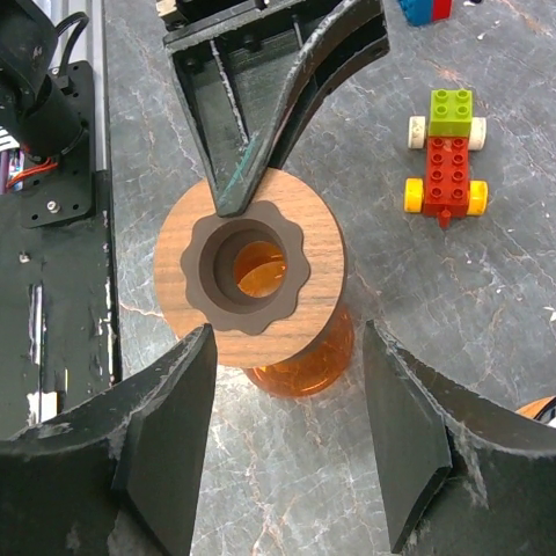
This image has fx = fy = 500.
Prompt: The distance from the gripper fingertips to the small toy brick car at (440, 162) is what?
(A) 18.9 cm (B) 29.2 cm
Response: (B)

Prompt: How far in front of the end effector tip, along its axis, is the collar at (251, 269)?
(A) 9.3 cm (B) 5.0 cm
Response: (A)

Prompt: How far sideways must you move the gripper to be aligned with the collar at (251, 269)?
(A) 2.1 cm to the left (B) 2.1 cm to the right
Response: (A)

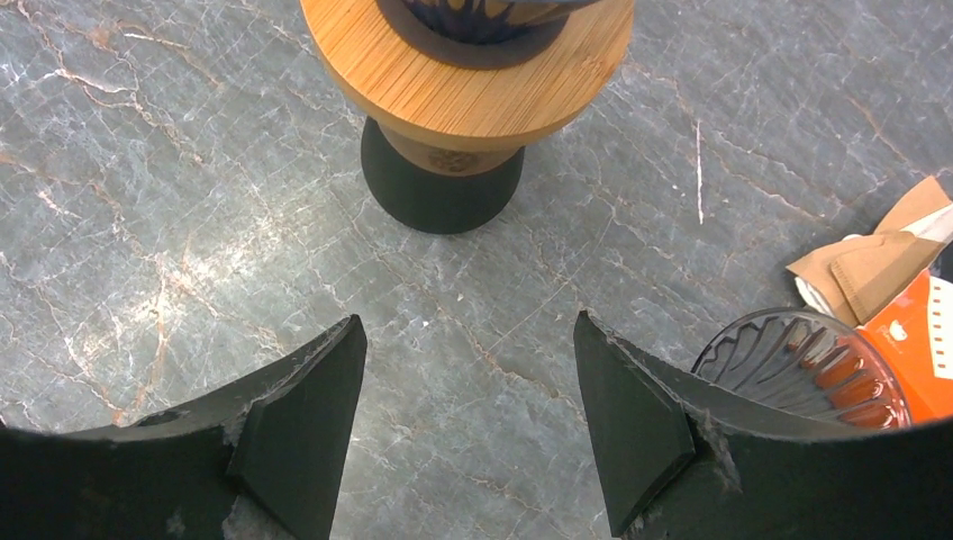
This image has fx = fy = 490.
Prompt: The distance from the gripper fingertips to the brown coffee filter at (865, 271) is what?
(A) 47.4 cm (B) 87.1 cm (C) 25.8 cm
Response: (C)

